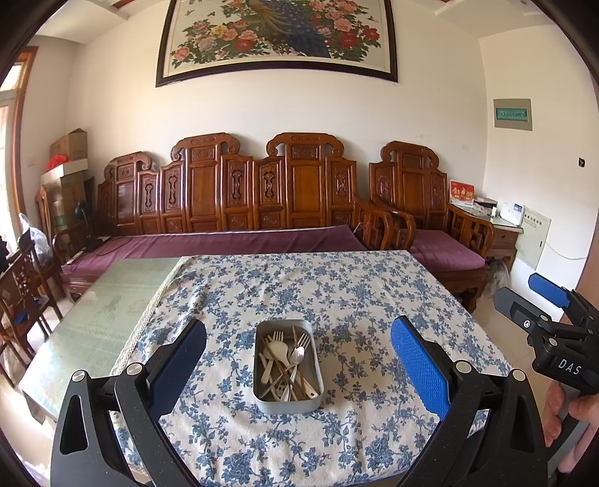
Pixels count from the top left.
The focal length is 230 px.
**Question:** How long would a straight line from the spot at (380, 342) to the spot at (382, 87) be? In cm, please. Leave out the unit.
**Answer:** 169

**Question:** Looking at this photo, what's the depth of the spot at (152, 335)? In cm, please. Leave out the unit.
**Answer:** 48

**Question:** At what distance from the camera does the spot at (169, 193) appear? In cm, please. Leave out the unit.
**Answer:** 144

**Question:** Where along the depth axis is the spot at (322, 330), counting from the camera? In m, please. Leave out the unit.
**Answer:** 0.55

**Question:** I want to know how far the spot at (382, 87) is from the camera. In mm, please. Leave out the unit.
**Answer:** 1289

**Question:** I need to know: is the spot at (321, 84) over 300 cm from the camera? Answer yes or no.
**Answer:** No

